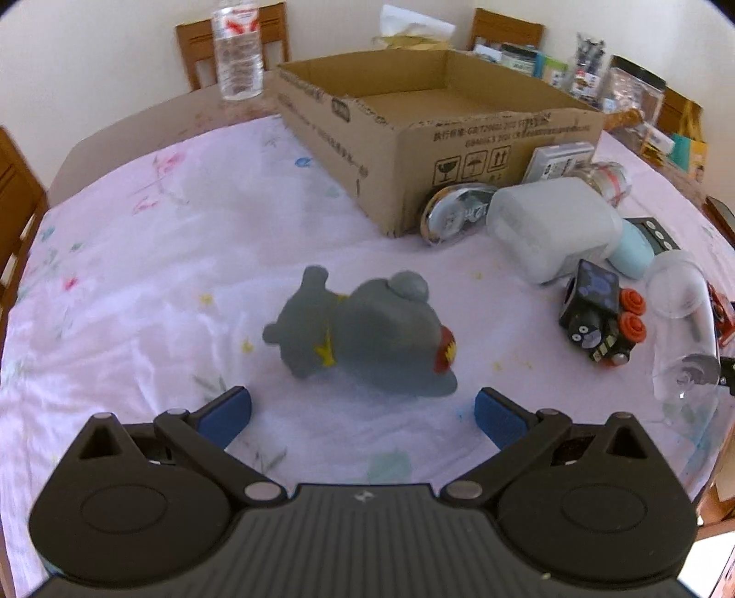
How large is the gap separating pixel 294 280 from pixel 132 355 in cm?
10.2

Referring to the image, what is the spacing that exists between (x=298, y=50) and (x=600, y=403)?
4.523 feet

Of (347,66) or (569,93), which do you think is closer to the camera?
(347,66)

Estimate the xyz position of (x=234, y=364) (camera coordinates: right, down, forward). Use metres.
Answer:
(-0.062, 0.027, 0.155)

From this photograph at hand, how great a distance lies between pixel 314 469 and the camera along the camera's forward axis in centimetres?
12.8

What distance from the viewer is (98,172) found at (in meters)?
0.305

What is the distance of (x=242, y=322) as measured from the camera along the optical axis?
17.0cm

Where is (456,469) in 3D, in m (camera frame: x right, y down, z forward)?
(0.039, 0.067, 0.129)

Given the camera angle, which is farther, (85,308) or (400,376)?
(85,308)

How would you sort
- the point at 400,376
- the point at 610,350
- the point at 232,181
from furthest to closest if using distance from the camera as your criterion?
the point at 232,181 > the point at 610,350 > the point at 400,376

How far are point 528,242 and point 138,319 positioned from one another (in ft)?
0.767

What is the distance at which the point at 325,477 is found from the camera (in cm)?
12.7

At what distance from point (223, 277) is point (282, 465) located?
113mm

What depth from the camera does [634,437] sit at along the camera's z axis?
0.067m

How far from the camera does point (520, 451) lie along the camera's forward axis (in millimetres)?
71

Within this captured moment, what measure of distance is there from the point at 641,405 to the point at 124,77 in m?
1.396

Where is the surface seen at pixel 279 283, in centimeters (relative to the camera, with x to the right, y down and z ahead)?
(-4.7, -1.4, 18.6)

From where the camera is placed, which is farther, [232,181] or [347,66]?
[347,66]

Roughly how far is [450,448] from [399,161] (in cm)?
14.2

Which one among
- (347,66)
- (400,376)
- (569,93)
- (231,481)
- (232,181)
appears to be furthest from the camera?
(569,93)

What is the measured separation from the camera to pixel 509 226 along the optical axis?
0.195 m

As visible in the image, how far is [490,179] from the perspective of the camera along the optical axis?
21.5cm

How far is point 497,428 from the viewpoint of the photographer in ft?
0.374
